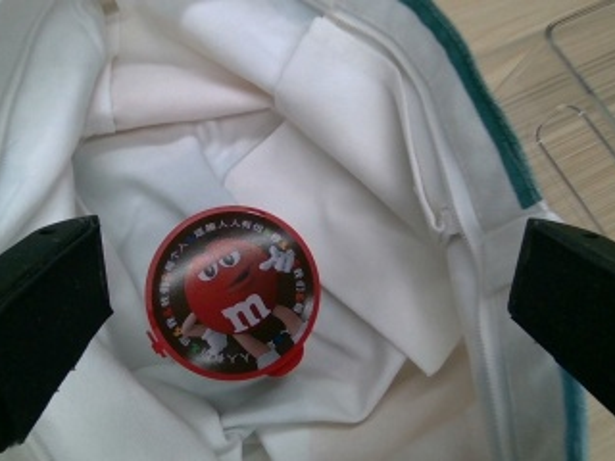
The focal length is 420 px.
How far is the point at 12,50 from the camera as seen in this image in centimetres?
17.2

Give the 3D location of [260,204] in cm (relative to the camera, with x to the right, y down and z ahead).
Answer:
(-2.7, -1.5, 23.7)

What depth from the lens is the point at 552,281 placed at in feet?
0.283

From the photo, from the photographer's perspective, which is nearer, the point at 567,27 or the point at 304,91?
the point at 304,91

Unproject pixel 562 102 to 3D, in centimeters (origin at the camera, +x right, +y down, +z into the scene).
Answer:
(16.9, -8.5, 28.8)

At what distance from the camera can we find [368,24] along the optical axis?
216mm

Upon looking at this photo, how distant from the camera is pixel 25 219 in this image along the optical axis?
0.571 ft

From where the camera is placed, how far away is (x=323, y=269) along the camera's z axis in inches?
9.01

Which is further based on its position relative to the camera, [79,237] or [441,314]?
[441,314]

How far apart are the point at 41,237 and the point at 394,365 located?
17.6 cm

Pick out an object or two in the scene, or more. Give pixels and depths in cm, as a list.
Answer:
- round red tin (233, 292): 15.0 cm
- tote bag (333, 145): 22.1 cm

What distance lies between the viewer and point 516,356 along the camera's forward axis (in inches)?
5.93

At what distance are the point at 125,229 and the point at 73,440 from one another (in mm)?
108

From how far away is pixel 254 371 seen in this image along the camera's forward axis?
0.478 feet

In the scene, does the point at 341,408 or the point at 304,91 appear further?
the point at 304,91

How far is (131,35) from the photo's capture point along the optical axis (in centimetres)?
24.1

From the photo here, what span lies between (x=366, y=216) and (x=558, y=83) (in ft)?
0.567

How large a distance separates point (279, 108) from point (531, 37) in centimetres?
19.9
